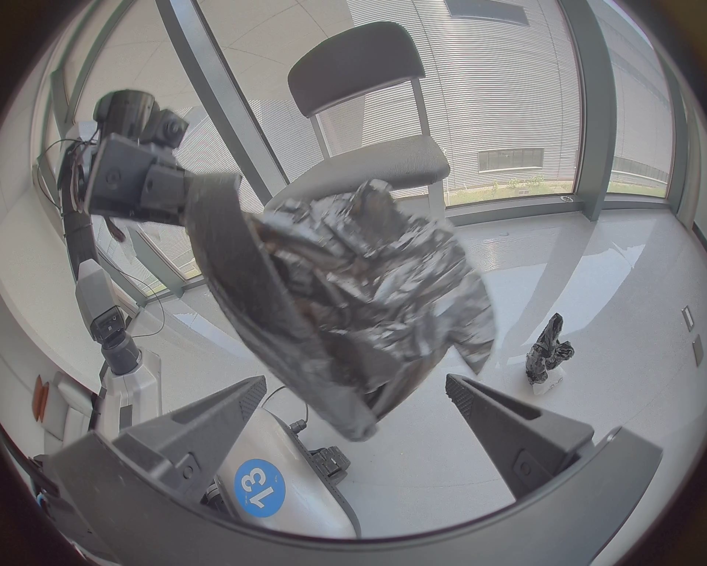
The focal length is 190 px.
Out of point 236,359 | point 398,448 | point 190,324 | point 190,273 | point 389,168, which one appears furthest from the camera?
point 190,273

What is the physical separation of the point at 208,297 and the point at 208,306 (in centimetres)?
11.8

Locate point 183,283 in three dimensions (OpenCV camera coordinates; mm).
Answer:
(-1540, 1, 1377)

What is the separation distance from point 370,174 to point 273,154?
67.8 cm

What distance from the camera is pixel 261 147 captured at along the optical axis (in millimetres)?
626

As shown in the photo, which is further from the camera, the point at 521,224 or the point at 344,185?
the point at 521,224

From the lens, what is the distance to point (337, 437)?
413 mm

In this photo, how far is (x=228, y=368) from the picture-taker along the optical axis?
68.5 cm

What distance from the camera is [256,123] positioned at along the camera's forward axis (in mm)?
587

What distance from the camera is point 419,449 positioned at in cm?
34.1

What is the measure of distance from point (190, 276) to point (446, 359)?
1892 mm

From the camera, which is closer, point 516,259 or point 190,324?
point 516,259

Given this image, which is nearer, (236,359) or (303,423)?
(303,423)

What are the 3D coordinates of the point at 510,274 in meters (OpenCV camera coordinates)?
(0.552, -0.030, 0.543)

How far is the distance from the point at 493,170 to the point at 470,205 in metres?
0.189

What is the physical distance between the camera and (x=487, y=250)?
25.37 inches

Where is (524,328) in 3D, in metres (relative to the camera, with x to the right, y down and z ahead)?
(0.496, 0.129, 0.419)

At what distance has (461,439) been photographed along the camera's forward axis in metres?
0.323

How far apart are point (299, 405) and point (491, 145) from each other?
118.6cm

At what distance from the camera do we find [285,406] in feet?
1.666

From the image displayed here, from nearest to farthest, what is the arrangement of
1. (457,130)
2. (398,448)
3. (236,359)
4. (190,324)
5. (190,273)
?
1. (398,448)
2. (457,130)
3. (236,359)
4. (190,324)
5. (190,273)

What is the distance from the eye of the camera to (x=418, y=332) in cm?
16.6

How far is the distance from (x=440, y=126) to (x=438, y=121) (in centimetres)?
1.9
